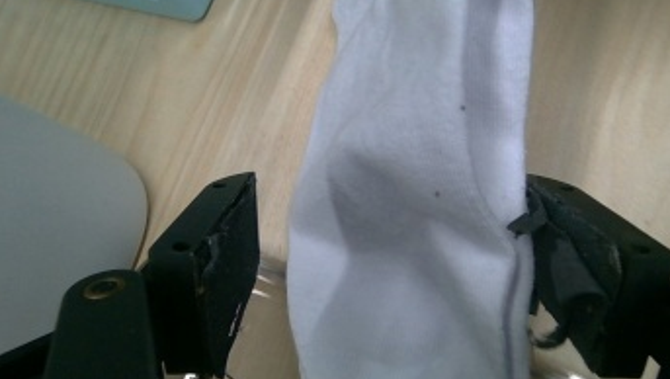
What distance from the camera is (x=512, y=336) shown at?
7.7cm

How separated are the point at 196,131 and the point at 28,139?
64 mm

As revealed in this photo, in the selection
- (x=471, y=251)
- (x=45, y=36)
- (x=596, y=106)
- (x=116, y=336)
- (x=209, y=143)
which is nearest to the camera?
(x=116, y=336)

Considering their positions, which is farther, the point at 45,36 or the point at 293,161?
the point at 45,36

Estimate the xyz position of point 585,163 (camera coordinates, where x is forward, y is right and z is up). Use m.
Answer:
(0.136, 0.082, 0.009)

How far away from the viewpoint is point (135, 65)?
193mm

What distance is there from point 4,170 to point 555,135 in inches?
6.42

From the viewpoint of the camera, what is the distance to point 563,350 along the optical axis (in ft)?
0.413

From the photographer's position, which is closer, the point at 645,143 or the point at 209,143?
the point at 645,143

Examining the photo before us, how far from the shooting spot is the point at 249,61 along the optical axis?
178 millimetres

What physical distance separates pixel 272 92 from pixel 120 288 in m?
0.118

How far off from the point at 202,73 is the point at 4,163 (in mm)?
88

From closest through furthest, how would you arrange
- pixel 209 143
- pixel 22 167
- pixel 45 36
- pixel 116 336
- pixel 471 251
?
pixel 116 336 → pixel 471 251 → pixel 22 167 → pixel 209 143 → pixel 45 36

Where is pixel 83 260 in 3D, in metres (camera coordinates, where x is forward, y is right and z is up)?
(0.143, -0.083, -0.024)

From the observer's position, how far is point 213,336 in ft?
0.241

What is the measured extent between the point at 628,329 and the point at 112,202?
0.500 ft

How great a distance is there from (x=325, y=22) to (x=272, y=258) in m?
0.097

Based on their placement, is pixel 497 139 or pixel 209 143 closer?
pixel 497 139

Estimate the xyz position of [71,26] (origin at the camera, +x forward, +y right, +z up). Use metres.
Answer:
(0.209, -0.128, 0.080)

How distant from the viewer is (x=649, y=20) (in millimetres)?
140

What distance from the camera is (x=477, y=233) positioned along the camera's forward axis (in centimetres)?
8.0

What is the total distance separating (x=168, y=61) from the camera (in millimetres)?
189

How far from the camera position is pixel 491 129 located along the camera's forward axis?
8.3cm
